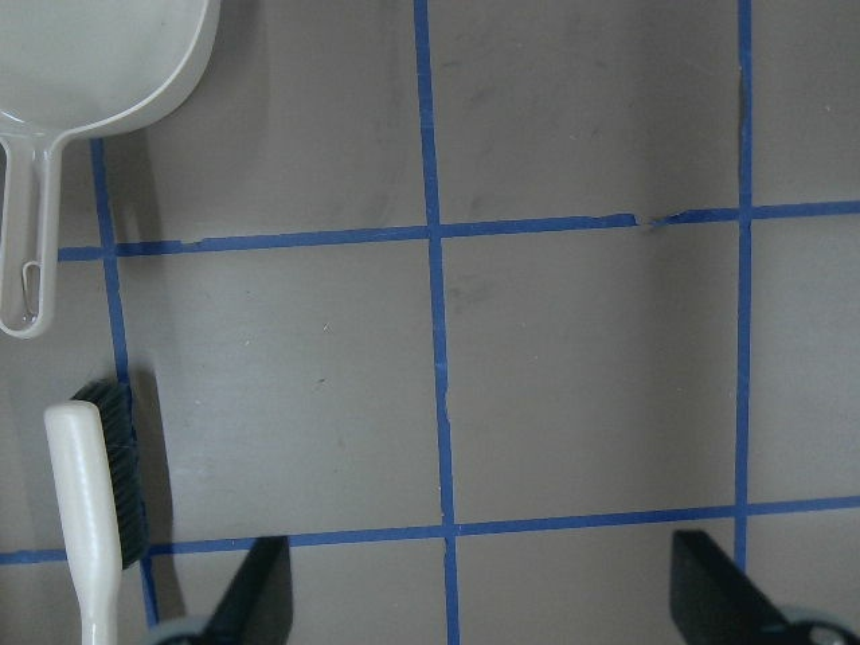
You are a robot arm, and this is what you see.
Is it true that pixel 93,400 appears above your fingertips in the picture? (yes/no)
yes
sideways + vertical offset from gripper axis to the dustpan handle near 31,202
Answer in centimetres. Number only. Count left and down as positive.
(26.4, -11.0)
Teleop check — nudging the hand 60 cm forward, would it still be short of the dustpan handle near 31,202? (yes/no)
no
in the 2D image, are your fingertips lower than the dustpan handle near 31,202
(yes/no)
yes
